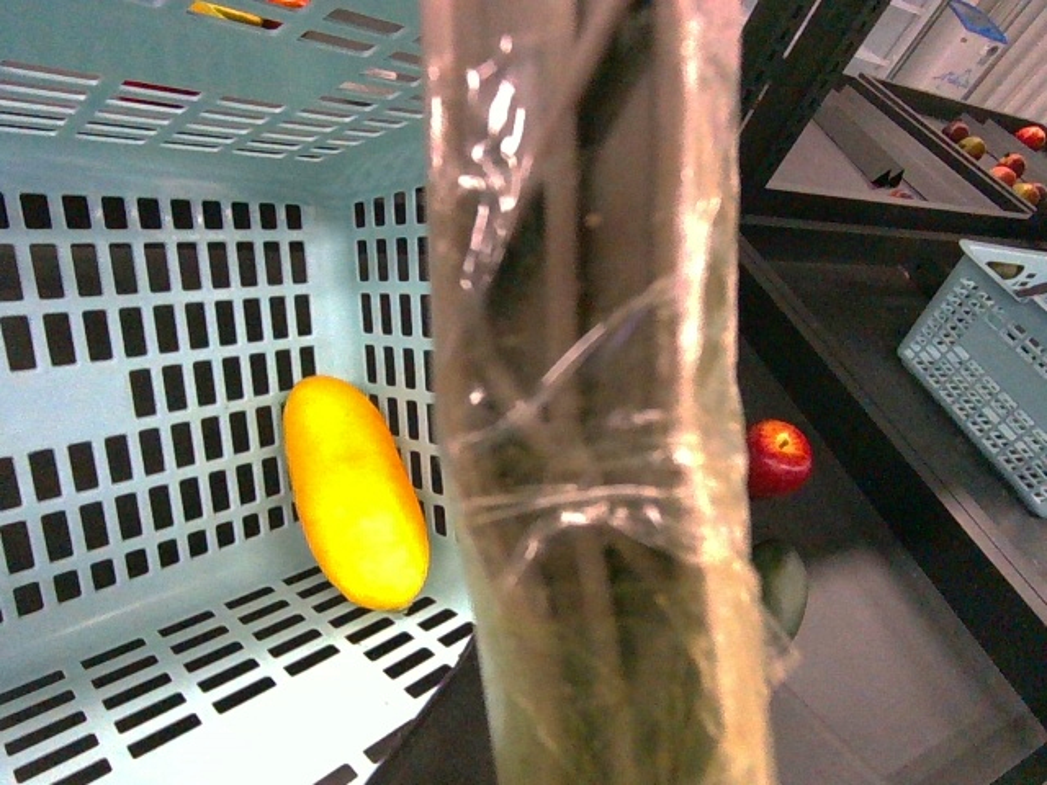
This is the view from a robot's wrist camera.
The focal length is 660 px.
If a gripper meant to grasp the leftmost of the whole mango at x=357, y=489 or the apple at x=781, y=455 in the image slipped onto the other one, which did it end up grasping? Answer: the apple
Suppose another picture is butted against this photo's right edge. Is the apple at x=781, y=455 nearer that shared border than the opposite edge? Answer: yes
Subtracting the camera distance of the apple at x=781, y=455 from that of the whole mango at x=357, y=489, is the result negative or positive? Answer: negative
